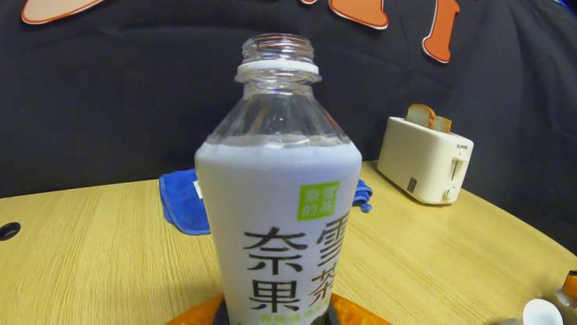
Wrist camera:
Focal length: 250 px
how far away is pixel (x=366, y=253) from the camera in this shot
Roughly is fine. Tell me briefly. Measured from the camera, pixel (x=366, y=253) is 12 inches away.
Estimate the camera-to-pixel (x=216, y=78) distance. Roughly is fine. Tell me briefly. From where the picture was taken, pixel (x=216, y=78) is about 18 inches away.
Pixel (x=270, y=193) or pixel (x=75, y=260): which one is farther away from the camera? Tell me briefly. In this photo, of pixel (x=270, y=193) and pixel (x=75, y=260), the more distant one is pixel (x=75, y=260).
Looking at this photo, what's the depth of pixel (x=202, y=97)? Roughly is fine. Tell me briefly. Along the camera's viewing axis, pixel (x=202, y=97) is 18 inches out.
